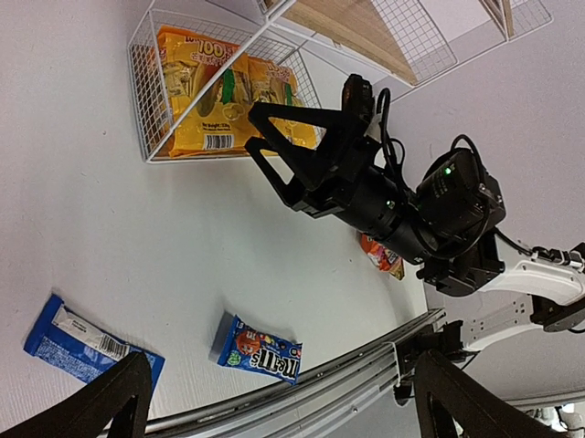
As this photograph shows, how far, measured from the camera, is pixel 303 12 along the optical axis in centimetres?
21.8

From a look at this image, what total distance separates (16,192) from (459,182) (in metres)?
0.41

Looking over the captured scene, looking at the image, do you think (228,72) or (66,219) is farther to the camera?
(228,72)

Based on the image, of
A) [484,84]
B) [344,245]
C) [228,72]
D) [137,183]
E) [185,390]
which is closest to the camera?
[185,390]

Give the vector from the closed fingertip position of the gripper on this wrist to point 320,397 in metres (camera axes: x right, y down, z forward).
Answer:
(0.056, 0.224, 0.318)

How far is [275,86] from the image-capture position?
44.5 centimetres

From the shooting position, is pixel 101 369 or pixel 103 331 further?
pixel 103 331

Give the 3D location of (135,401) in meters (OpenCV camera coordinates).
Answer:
(-0.048, 0.061, 0.080)

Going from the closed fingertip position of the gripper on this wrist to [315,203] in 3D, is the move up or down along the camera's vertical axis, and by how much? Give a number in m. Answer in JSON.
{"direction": "up", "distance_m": 0.062}

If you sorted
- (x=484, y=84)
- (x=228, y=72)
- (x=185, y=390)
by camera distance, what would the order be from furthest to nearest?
(x=484, y=84)
(x=228, y=72)
(x=185, y=390)

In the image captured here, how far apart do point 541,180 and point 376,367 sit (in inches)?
23.87

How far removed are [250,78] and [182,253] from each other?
0.860 ft

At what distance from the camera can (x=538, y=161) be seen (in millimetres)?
596

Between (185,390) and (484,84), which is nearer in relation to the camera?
(185,390)

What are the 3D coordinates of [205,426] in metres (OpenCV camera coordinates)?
(-0.090, 0.244, 0.291)

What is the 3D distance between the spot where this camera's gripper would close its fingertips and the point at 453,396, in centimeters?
5.4

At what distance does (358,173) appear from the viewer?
9.78 inches

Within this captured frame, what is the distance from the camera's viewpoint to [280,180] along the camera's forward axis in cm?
32.4

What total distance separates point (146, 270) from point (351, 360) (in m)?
0.37

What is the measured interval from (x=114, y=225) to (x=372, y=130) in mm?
285

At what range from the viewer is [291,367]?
380 mm

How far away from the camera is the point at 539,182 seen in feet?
1.95

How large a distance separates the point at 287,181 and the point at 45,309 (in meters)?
0.40

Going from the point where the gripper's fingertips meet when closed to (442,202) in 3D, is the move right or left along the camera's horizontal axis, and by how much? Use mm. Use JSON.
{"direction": "right", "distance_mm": 127}

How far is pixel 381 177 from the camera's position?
26.6cm

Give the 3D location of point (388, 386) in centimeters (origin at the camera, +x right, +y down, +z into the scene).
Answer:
(20.9, 34.3, 52.8)

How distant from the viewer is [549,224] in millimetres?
572
